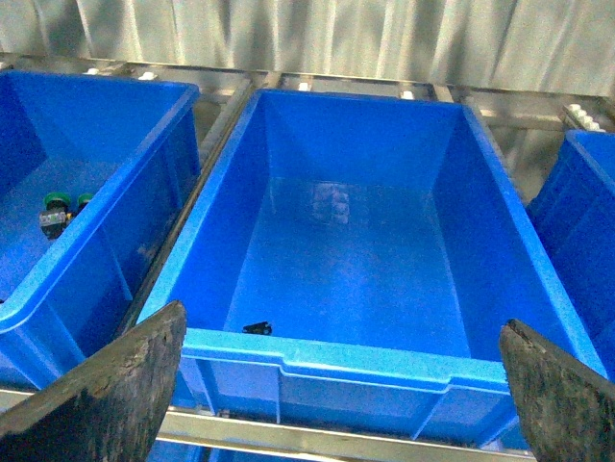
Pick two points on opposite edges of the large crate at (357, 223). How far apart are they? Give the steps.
Physical size: about 35.6 cm
Edges: (177, 243), (560, 284)
Apparent size = sqrt((560 - 177)^2 + (284 - 243)^2) = 385 px
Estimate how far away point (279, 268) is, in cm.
57.8
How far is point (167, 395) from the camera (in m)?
0.092
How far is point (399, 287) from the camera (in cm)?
55.8
